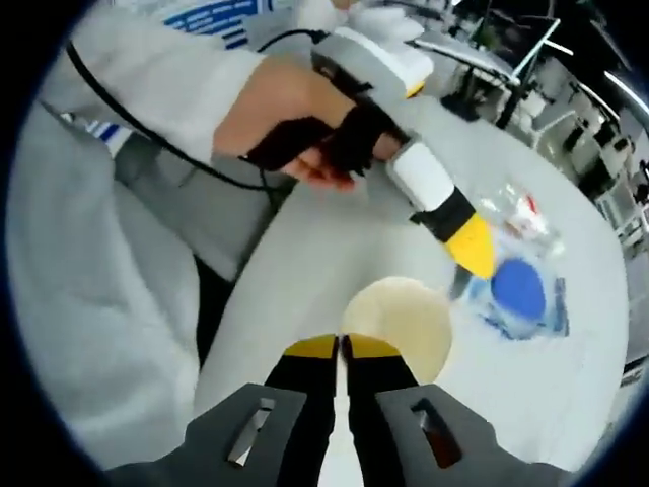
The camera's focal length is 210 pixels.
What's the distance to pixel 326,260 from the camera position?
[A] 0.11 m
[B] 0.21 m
[B]
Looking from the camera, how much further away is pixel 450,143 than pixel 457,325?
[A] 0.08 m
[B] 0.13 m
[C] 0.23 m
[B]
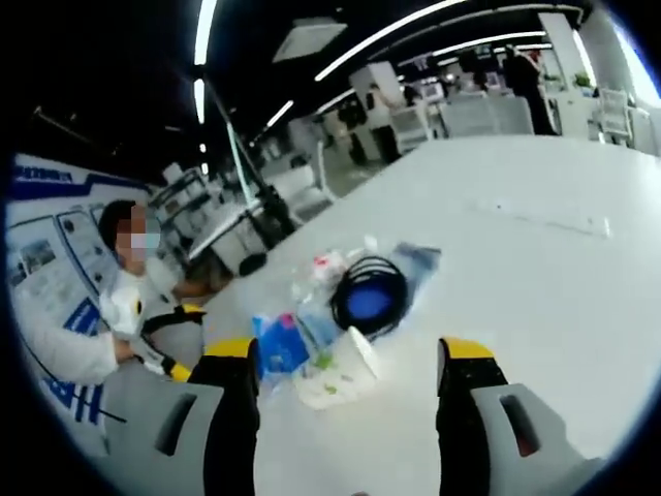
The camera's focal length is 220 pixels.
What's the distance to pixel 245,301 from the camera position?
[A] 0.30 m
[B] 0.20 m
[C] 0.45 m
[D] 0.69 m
[C]
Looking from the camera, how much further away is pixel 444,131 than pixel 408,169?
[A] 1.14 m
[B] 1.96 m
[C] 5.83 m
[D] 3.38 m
[B]
